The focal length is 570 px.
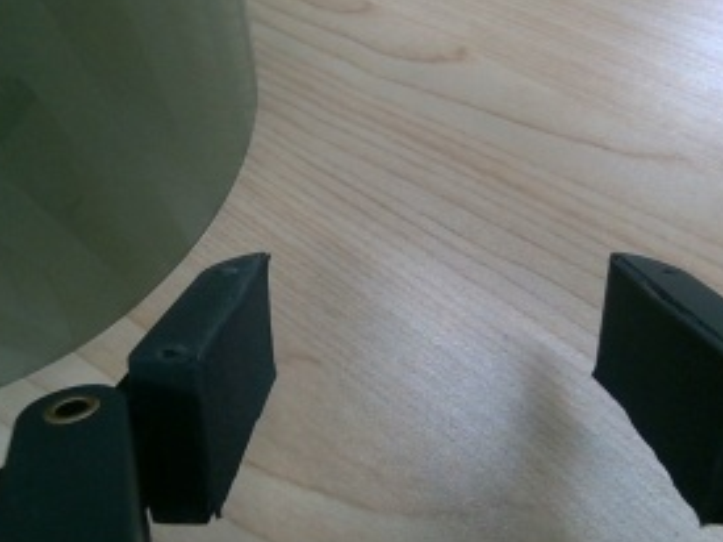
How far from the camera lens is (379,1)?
0.173 meters

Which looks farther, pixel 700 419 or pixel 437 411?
pixel 437 411

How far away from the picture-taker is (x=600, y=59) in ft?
0.524

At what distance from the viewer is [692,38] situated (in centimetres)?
16.1

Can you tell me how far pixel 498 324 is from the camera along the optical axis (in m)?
0.130

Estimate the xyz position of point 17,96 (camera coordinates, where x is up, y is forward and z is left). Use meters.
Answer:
(0.024, 0.078, 0.046)

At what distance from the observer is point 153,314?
0.137 m

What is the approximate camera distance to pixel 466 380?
12.6cm

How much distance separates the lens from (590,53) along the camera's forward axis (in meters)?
0.160

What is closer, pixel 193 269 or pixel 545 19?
pixel 193 269

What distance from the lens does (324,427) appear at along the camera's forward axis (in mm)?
123

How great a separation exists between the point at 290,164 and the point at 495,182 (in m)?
0.054

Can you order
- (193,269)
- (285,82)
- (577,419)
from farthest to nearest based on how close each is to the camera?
(285,82) > (193,269) > (577,419)

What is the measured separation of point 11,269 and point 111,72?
39 mm

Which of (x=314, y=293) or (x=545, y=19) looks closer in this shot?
(x=314, y=293)

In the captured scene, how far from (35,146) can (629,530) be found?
12.6 centimetres

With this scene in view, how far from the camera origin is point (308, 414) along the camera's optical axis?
12.5cm

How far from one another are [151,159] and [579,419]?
0.103 meters

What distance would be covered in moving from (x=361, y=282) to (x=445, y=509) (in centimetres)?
5.3

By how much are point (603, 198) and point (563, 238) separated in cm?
1.6

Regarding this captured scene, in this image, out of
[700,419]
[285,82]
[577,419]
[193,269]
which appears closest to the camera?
[700,419]

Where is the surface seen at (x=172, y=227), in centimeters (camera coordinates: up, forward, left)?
(1.0, 13.1, 4.2)

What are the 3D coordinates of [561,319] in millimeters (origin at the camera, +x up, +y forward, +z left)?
(-11, 130, -46)
